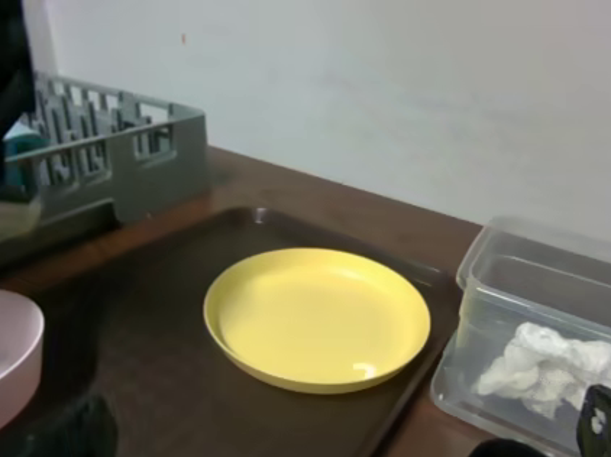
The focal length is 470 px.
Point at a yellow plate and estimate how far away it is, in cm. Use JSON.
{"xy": [314, 313], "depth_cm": 40.7}
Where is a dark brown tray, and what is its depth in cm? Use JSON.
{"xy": [246, 450], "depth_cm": 28.5}
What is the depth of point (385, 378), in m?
0.337
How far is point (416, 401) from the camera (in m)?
0.333
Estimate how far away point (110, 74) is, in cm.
86.3
